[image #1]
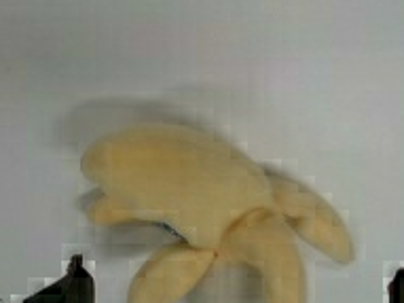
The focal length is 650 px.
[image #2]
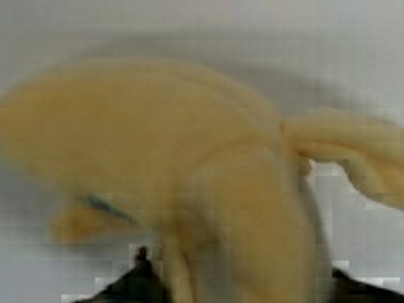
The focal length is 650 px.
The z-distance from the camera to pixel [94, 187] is 6.6 inches.
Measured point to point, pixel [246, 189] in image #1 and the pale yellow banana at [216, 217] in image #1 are 0.6 inches apart.
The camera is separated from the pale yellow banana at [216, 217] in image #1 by 10.2 inches.
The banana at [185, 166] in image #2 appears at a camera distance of 6.4 inches.
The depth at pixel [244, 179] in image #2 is 6.3 inches.
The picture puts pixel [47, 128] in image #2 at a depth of 6.7 inches.
